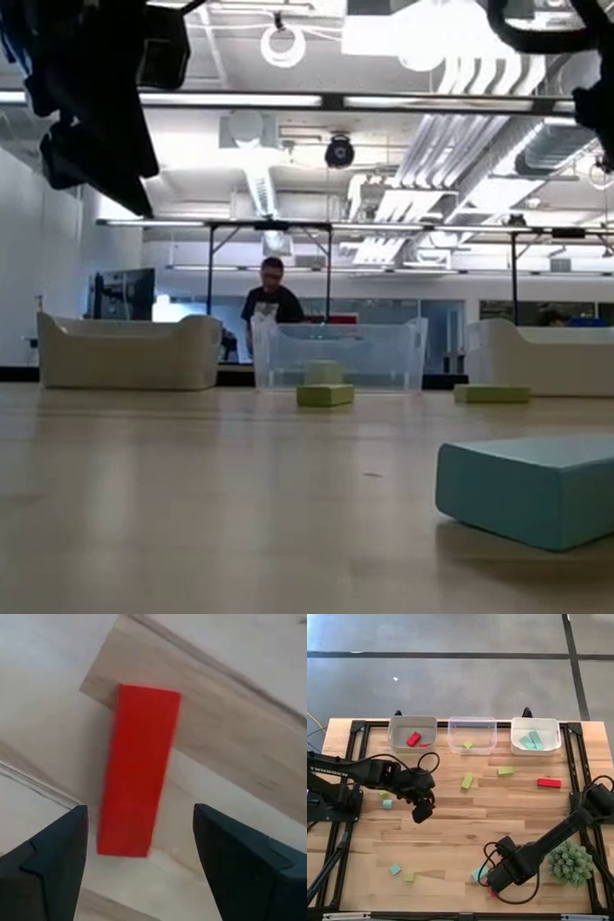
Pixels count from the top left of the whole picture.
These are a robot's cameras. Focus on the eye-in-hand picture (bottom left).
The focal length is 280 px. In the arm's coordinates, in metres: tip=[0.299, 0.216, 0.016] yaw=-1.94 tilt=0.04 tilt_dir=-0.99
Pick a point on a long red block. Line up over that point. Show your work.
Long red block: at (138, 768)
Going straight down, the gripper lands at: (140, 799)
Error right in the picture ≈ -0.001 m
Error up in the picture ≈ 0.015 m
Picture right, in the arm's axes = (cos(yaw), sin(yaw)) = (cos(-1.94), sin(-1.94)) = (-0.361, -0.933)
Picture up, in the arm's axes = (-sin(yaw), cos(yaw)) = (0.933, -0.361)
Move = error right × picture right + error up × picture up = -0.001 × (-0.361, -0.933) + 0.015 × (0.933, -0.361) = (0.014, -0.004) m
Goal = tip + move = (0.299, 0.216) + (0.014, -0.004) = (0.313, 0.212) m
Length of the move = √(0.014² + (-0.004)²) = 0.015 m
Lined up already (within 0.02 m)? 0.015 < 0.02, so yes
